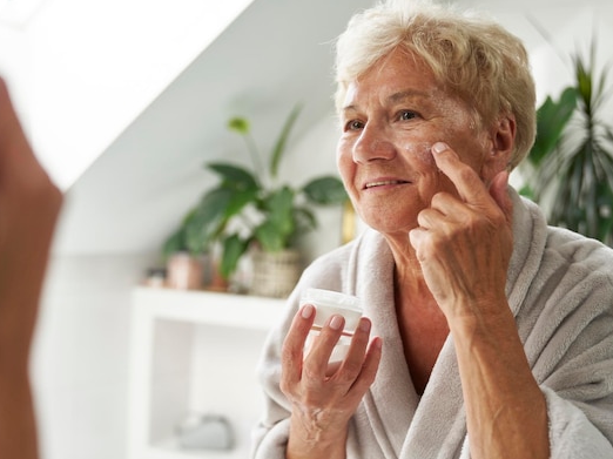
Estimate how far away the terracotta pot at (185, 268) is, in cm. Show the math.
Edge pixels: (166, 271), (204, 271)
True span ~ 14.1 cm
Span in pixels = 204 - 166 = 38 px
Focal length ~ 740 px
Distance = focal length * true span / span in pixels = 740 * 14.1 / 38 = 274.6 cm
